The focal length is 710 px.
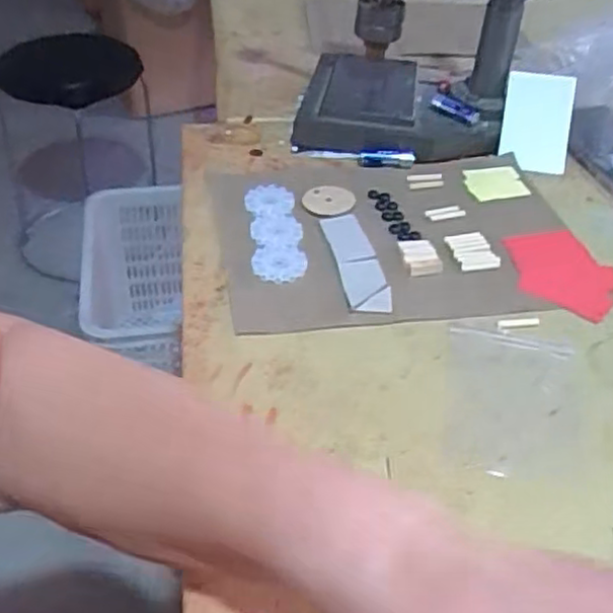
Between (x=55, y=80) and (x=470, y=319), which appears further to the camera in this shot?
(x=55, y=80)

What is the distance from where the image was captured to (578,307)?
50.3 cm

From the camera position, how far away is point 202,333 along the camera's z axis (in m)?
0.455

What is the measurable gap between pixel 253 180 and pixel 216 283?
139 millimetres

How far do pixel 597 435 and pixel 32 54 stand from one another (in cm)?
137.1

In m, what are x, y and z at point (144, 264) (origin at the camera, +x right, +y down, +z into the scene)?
(-0.330, -0.085, 1.447)

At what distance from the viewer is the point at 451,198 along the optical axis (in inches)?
23.65

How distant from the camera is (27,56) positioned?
4.634 ft

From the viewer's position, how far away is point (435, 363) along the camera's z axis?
1.496ft

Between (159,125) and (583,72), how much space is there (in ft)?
4.890

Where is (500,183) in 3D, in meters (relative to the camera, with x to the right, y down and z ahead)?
(0.169, -0.107, 0.623)

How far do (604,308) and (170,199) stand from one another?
1015mm

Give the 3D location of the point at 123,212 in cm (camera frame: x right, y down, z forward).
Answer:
(-35.6, -18.3, 137.6)

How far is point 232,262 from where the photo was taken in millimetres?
511

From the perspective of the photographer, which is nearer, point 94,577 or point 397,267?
point 397,267

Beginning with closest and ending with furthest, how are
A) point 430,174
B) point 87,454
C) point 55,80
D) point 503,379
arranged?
point 87,454 < point 503,379 < point 430,174 < point 55,80

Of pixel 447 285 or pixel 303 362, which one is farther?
pixel 447 285

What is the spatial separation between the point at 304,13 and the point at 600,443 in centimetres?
69.2

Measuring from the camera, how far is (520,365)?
45.6 centimetres

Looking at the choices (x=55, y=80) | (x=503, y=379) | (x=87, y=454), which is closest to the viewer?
(x=87, y=454)

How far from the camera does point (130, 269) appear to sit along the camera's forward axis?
144.2 cm

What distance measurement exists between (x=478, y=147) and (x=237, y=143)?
223mm

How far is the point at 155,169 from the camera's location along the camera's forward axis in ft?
6.606
